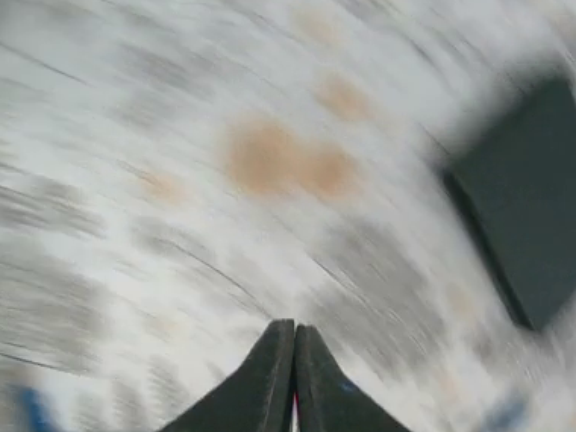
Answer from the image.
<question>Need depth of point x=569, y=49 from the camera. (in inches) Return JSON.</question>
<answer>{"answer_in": 14.6}</answer>
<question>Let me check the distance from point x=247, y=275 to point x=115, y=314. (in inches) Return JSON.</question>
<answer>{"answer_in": 2.6}</answer>
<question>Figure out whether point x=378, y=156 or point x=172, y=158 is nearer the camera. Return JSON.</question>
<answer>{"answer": "point x=172, y=158"}</answer>
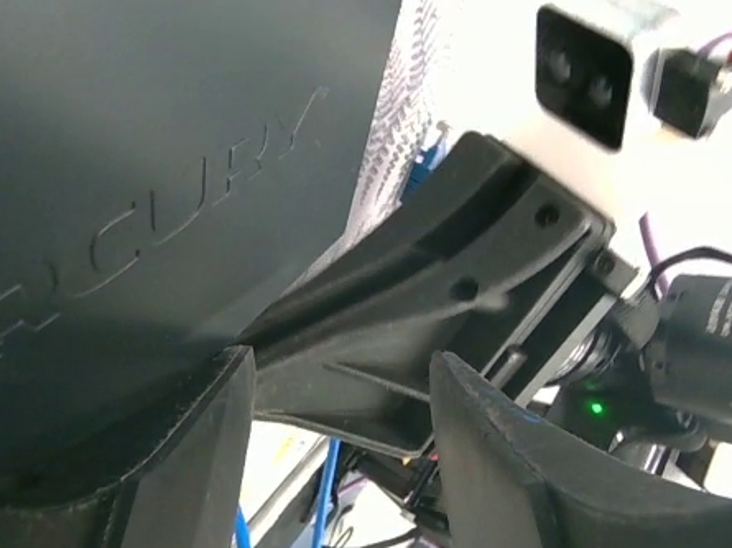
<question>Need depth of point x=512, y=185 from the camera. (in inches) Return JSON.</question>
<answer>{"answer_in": 8.5}</answer>
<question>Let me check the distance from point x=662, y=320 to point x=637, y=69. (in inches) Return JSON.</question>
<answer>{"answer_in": 4.3}</answer>
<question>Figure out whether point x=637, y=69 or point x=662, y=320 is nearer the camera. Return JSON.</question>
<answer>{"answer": "point x=637, y=69"}</answer>
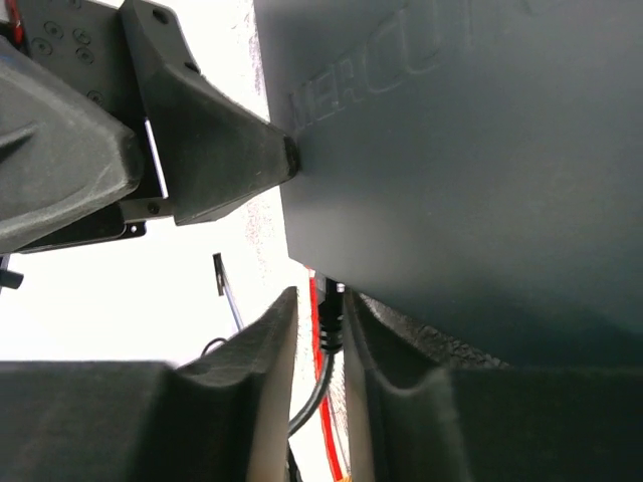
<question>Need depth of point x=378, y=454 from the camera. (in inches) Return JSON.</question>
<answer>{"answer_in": 2.4}</answer>
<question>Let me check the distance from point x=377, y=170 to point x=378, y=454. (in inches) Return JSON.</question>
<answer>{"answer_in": 2.0}</answer>
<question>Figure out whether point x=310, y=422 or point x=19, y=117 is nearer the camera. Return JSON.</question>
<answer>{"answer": "point x=19, y=117"}</answer>
